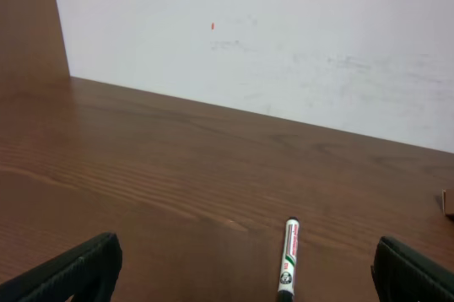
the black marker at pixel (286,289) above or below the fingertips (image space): Below.
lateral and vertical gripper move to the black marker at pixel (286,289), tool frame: 4 centimeters right, then 15 centimeters down.
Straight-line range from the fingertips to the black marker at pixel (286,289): 19 centimeters.
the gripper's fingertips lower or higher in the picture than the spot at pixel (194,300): Higher.
